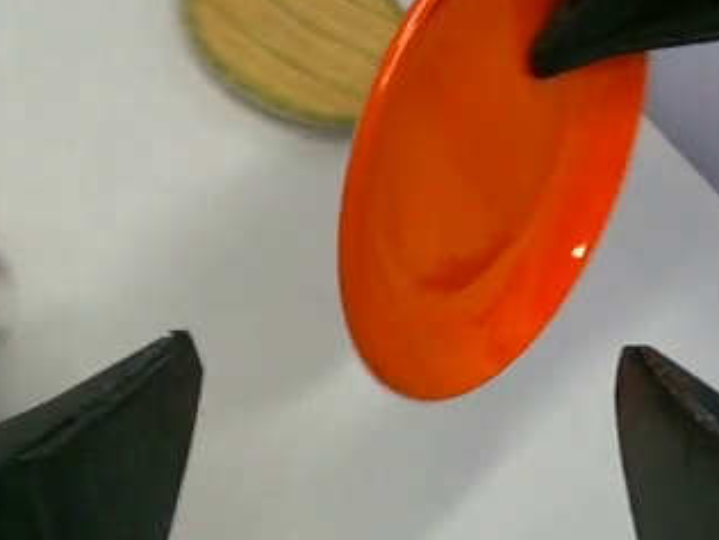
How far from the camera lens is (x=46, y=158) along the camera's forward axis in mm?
521

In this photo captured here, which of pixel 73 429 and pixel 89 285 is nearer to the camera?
pixel 73 429

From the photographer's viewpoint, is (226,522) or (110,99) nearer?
(226,522)

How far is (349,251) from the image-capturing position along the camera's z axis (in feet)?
0.701

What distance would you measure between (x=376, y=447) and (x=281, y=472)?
57 mm

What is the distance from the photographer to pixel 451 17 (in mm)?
229

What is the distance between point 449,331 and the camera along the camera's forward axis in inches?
10.84

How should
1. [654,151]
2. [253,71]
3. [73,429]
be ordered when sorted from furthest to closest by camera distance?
1. [654,151]
2. [253,71]
3. [73,429]

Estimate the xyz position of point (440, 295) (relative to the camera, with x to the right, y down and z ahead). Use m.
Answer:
(0.025, 0.008, 0.272)

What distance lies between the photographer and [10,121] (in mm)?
525

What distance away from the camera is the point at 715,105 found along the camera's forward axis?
2.491 ft

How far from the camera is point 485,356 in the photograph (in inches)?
11.29

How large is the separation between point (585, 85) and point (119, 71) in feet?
1.210

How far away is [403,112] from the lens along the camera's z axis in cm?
23.4

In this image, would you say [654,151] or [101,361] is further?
[654,151]

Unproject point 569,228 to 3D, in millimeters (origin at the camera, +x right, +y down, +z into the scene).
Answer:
(72, -14, 300)

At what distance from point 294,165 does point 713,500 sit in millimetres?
503

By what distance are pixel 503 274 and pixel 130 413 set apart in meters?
0.189

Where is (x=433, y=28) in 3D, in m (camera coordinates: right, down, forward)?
(0.019, -0.061, 0.225)

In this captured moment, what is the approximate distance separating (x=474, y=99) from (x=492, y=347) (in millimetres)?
83

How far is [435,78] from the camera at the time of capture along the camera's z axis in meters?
0.238

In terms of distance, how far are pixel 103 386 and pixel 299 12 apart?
1.864 feet

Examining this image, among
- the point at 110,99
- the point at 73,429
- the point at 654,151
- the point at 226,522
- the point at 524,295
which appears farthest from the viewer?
the point at 654,151
